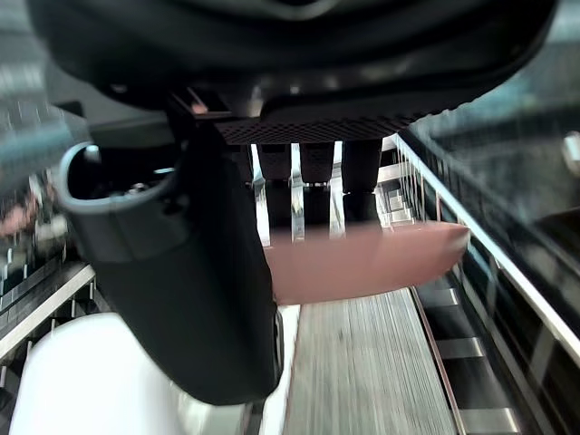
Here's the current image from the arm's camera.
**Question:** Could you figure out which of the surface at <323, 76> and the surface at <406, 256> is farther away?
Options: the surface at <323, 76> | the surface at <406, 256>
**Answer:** the surface at <406, 256>

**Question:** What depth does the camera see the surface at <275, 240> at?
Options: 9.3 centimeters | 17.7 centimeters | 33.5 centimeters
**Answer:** 9.3 centimeters

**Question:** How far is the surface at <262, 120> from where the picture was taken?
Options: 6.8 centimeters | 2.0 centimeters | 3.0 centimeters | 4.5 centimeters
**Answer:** 6.8 centimeters

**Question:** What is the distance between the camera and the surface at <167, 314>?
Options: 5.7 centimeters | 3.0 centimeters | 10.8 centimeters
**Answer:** 5.7 centimeters

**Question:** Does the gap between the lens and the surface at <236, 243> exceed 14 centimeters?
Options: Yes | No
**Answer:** No

